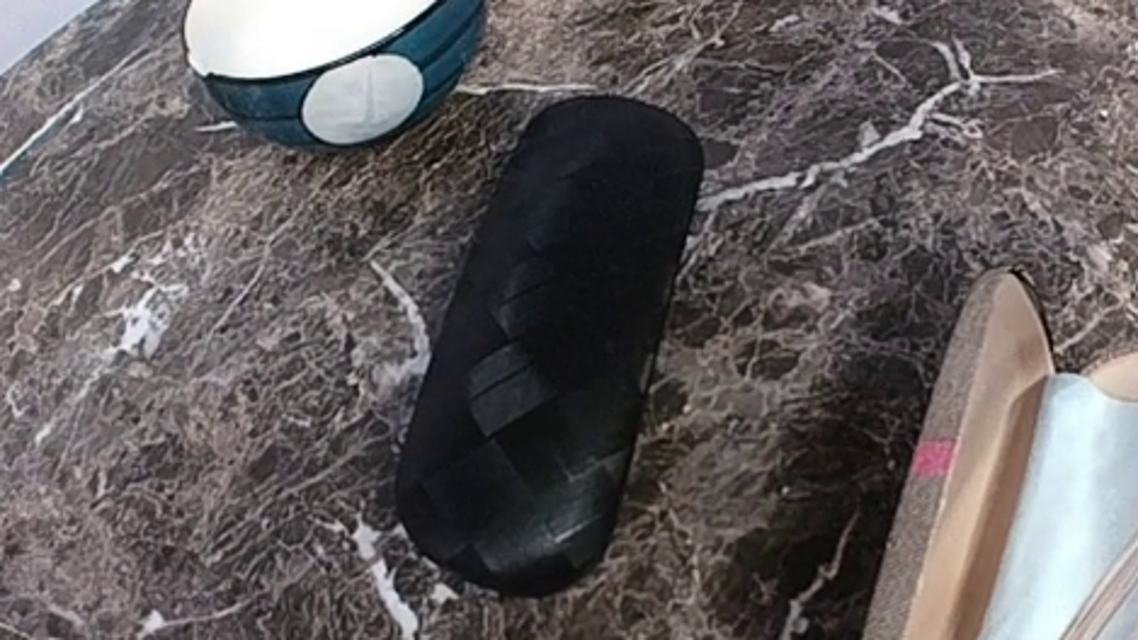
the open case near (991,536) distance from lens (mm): 214
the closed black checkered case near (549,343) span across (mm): 58
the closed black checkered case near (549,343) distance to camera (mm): 216
